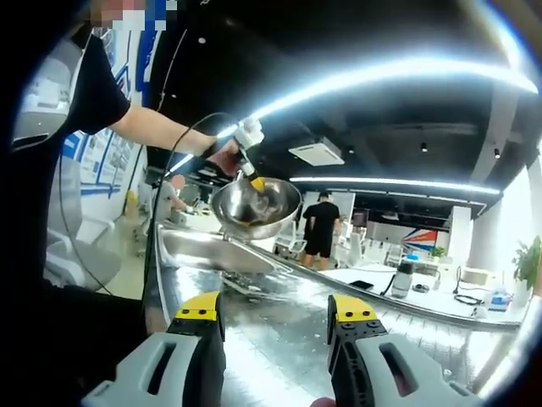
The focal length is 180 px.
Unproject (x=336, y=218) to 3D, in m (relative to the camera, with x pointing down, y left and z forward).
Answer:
(0.209, -1.069, 3.071)

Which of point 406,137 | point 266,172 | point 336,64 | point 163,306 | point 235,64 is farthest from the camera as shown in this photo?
point 266,172

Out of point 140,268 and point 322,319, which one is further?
point 140,268

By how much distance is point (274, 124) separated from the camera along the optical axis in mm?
3117

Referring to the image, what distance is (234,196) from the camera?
0.445 m

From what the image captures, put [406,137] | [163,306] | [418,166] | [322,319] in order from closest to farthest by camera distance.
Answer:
[163,306], [322,319], [406,137], [418,166]

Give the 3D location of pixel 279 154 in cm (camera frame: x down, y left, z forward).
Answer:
(-128.0, -8.1, 430.5)

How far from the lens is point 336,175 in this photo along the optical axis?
15.123 feet

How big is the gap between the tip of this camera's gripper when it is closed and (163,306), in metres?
0.136

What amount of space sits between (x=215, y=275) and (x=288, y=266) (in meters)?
0.289

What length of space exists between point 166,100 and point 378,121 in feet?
13.106

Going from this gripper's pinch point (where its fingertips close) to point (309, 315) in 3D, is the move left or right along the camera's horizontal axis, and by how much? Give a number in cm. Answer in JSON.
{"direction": "right", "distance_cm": 3.9}

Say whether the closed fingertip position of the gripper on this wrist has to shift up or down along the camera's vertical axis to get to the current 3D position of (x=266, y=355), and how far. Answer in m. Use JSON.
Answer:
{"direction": "down", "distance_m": 0.092}

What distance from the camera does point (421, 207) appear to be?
416.1cm

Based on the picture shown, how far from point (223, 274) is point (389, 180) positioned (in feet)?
14.740

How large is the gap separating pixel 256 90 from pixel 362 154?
7.883 feet

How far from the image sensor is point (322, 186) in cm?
496.3

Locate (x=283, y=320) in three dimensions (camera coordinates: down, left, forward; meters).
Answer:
(0.157, -0.009, 0.213)

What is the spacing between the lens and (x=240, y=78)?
6.911 feet

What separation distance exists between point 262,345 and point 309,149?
139.34 inches

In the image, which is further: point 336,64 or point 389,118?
point 389,118

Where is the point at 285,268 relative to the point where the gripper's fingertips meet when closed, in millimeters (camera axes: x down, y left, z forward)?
(132, -17, 395)

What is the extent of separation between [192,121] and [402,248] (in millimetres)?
6591

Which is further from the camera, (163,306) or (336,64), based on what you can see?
(336,64)

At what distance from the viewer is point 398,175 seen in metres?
3.542

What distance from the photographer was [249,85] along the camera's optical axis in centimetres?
222.8

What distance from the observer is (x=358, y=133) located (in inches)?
106.65
